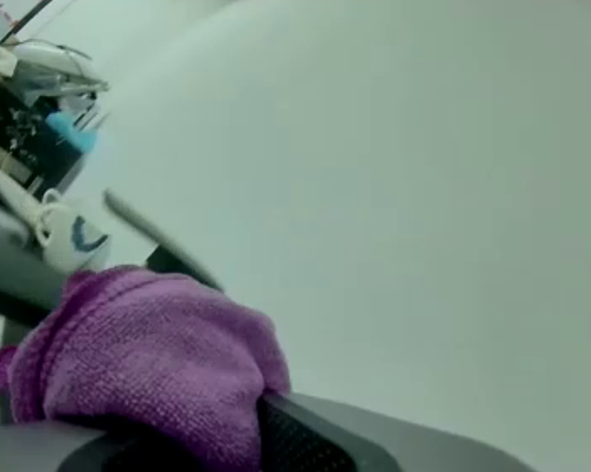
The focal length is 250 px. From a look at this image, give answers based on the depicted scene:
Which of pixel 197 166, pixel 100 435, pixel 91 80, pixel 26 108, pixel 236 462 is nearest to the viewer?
pixel 100 435

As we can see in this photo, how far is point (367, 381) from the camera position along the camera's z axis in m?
0.138

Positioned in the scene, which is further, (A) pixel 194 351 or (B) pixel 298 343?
(B) pixel 298 343

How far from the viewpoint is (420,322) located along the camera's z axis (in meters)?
0.148

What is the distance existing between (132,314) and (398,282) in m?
0.155

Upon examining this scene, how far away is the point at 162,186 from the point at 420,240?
0.330 m

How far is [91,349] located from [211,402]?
0.139 ft

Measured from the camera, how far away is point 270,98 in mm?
362

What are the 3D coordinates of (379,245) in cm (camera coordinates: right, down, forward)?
(6.1, 0.6, 18.5)

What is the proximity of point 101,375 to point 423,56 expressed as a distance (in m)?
0.441

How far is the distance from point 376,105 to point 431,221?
0.525ft

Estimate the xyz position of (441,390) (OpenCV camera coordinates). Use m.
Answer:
(0.086, 0.082, 0.124)

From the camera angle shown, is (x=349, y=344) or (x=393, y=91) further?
(x=393, y=91)

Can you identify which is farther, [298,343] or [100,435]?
[298,343]

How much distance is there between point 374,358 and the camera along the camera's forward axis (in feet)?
0.474

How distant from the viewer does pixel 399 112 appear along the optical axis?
255 mm

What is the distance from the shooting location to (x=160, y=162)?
0.382 meters

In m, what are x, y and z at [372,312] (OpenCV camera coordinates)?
(0.051, 0.048, 0.160)

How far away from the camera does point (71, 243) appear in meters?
0.265

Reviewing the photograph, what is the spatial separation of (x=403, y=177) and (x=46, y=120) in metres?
0.926

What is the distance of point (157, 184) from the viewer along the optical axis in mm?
347

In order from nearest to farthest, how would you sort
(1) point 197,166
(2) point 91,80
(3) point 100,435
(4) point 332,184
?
(3) point 100,435 → (4) point 332,184 → (1) point 197,166 → (2) point 91,80

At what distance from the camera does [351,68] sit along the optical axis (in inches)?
13.22
